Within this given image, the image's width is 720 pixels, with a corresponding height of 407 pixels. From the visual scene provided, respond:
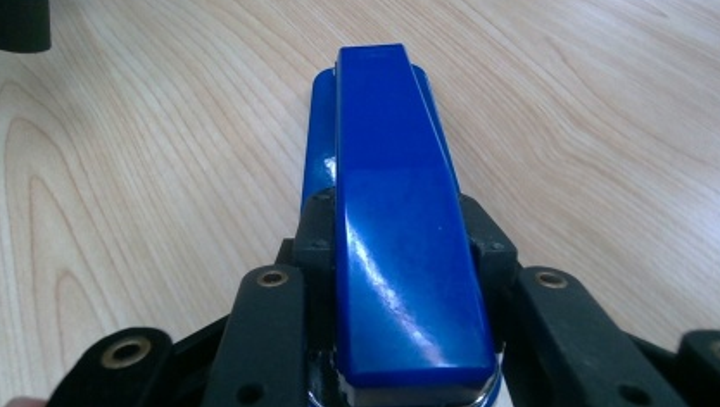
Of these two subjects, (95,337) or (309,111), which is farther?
(309,111)

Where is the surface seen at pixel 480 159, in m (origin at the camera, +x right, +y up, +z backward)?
(0.047, 0.017, -0.146)

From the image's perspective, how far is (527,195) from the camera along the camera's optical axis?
13.8 cm

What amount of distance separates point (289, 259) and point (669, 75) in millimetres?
187

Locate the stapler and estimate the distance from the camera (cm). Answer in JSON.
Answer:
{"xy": [399, 209], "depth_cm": 8.1}

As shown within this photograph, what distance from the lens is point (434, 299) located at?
0.067 m

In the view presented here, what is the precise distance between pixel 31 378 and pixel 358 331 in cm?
11.5

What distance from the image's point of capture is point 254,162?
150mm

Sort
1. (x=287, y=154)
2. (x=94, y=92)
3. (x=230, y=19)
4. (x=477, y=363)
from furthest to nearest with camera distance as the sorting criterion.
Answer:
(x=230, y=19) > (x=94, y=92) > (x=287, y=154) > (x=477, y=363)

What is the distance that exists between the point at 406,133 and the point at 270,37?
0.126 metres

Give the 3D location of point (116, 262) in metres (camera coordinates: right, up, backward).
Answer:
(-0.086, -0.021, -0.131)

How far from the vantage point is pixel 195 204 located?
141mm

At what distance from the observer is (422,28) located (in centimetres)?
18.7

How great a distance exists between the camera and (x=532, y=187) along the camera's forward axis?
0.457ft

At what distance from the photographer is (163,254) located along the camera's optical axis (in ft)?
0.432

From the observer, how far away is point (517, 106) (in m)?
0.159

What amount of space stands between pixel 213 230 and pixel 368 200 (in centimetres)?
7.7

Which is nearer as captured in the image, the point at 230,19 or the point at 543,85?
the point at 543,85
